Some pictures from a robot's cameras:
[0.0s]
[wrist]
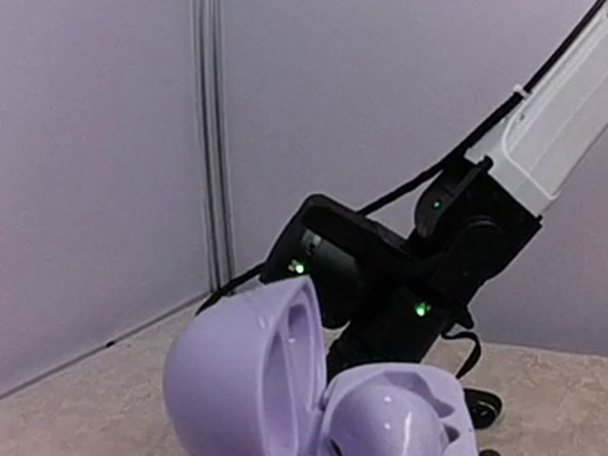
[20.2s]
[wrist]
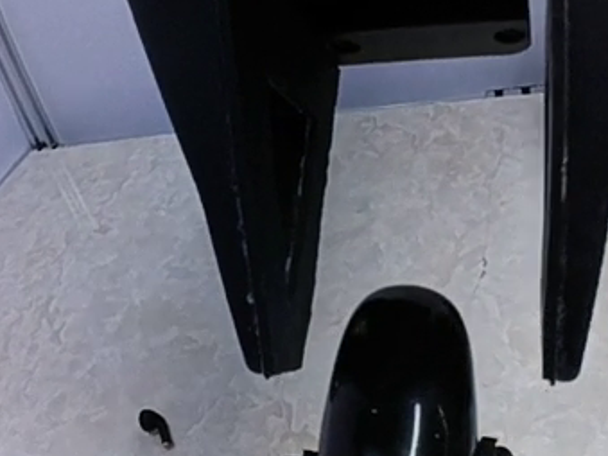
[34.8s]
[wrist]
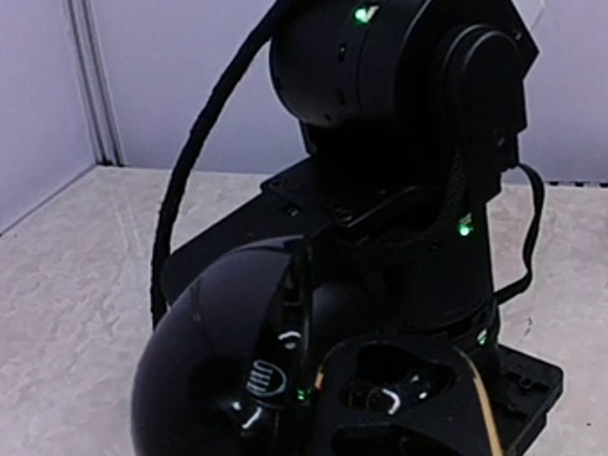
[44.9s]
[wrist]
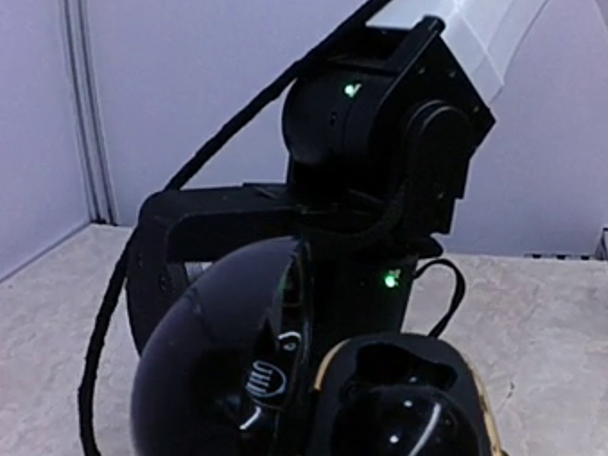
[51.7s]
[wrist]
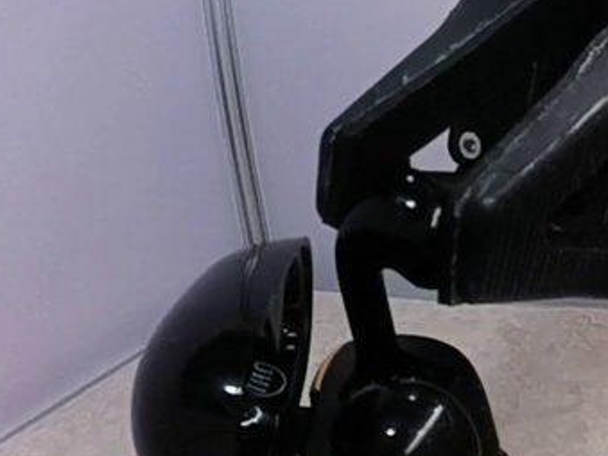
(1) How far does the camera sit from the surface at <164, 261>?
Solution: 864 millimeters
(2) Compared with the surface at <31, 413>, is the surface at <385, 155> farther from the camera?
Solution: no
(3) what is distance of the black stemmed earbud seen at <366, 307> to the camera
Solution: 89 millimeters
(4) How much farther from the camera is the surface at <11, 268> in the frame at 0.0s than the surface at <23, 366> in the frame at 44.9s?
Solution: 134 millimeters
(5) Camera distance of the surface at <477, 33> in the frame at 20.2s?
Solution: 129 millimeters
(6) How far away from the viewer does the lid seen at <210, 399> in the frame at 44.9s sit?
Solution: 81 millimeters
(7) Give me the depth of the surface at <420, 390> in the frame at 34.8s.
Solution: 88 millimeters
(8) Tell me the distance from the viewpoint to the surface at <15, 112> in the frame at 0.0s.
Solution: 686 millimeters
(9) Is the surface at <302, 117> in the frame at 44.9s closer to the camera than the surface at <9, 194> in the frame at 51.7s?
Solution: yes
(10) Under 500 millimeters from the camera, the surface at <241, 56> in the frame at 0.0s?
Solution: no
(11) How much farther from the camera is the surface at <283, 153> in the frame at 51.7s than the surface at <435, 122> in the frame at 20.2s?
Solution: 337 millimeters
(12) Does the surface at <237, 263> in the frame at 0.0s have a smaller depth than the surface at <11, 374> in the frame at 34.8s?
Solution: no
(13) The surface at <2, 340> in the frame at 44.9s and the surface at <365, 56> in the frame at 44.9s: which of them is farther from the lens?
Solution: the surface at <2, 340> in the frame at 44.9s
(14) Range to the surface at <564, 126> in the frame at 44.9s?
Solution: 706 millimeters
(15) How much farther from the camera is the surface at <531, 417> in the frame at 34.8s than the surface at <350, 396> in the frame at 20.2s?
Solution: 172 millimeters
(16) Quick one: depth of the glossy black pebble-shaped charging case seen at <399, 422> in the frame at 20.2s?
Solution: 79 millimeters
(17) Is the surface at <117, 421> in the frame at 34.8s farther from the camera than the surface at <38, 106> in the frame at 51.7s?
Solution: no
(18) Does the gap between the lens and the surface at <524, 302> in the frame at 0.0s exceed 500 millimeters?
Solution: yes
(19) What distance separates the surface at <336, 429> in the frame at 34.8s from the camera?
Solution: 81 millimeters
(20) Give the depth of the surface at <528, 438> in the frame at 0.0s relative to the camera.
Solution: 539 millimeters
